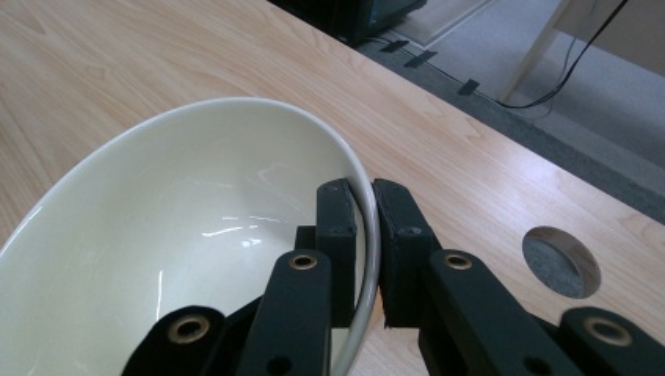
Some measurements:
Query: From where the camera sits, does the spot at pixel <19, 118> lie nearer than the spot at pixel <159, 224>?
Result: no
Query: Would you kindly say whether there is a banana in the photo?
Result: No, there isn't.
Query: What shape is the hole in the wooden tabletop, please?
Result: It is round.
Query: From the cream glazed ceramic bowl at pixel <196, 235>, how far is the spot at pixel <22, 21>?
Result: 0.294 meters
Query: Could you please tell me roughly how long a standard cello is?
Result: A full-size cello is roughly 1.2 metres long.
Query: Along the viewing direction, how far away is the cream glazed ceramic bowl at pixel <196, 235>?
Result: 0.170 meters
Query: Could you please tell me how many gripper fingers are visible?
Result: Two gripper fingers.
